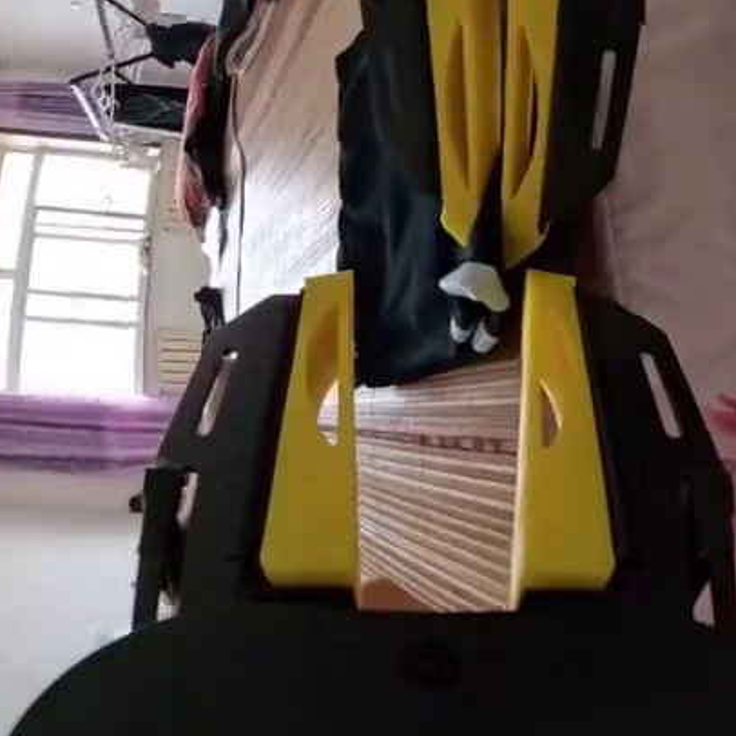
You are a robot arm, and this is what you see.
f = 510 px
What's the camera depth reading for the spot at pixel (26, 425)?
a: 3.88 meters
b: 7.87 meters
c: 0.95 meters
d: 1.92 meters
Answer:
a
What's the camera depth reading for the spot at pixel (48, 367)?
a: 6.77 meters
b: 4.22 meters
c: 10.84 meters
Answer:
b
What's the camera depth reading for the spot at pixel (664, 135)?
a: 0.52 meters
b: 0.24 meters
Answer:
b
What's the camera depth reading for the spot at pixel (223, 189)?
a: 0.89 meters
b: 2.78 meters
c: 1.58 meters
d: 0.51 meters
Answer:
c
